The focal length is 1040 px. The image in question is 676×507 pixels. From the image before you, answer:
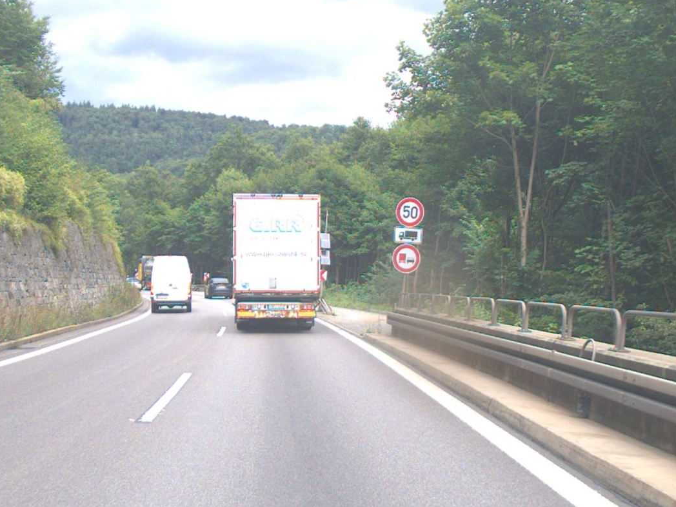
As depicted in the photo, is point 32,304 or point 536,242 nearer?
point 32,304

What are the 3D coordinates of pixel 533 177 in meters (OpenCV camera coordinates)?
(6.06, -2.24, 32.47)

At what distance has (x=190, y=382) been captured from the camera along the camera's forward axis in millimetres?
15865

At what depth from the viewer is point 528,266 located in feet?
97.6

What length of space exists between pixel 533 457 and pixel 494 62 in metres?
22.7

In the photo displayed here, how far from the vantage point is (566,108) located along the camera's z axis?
33.5 m

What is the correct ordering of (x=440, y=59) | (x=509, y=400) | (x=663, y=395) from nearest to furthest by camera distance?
(x=663, y=395) → (x=509, y=400) → (x=440, y=59)

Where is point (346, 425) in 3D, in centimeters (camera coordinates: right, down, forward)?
(9, 176, 1117)

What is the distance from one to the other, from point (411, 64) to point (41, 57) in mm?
45382

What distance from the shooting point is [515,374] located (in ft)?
47.4

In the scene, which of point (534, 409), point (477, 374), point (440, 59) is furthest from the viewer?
point (440, 59)

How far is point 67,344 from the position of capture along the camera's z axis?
2523cm

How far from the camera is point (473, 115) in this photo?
102ft

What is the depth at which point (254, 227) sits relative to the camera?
29.7 m

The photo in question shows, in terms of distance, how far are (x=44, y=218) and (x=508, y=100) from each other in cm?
1685

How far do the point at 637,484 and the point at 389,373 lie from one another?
32.7ft

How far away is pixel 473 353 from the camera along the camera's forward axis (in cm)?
1741

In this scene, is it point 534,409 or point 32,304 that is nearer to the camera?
point 534,409

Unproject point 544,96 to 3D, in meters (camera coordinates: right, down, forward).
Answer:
(5.77, -4.19, 29.40)

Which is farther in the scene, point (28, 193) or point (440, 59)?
point (28, 193)

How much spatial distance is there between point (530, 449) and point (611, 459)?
1.57 m

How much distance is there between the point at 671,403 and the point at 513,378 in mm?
6057

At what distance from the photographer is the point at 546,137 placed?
32832 mm
